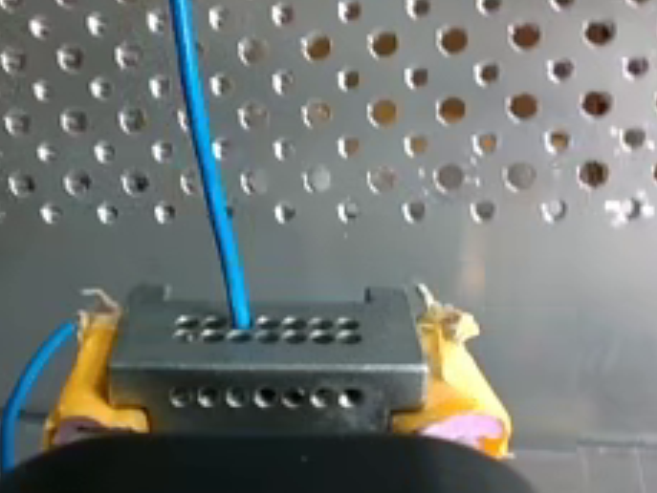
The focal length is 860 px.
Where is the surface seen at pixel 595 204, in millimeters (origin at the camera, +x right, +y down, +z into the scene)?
(77, -12, 257)

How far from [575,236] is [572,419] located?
0.182 ft

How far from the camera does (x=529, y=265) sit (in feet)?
0.86

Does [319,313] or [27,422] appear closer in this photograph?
[319,313]

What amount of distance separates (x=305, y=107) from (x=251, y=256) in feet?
0.16

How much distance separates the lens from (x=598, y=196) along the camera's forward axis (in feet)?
0.84

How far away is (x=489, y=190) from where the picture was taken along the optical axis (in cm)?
26.1

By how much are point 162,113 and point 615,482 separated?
0.18m

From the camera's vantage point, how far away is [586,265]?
259 mm

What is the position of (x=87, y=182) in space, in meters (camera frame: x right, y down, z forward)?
(-0.080, -0.022, 0.282)

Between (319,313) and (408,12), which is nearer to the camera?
(319,313)

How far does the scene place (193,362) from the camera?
11.5 cm

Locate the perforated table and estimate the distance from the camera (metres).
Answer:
(552, 70), 0.257 metres

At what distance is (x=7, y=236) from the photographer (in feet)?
0.94

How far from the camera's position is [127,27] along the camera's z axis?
27.3 centimetres

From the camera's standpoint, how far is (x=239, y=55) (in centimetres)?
26.9

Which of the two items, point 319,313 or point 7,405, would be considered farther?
point 7,405

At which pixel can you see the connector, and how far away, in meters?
(262, 371), 0.114 meters

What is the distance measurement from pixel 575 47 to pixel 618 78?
0.049 ft

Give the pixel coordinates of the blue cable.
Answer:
(208,141)
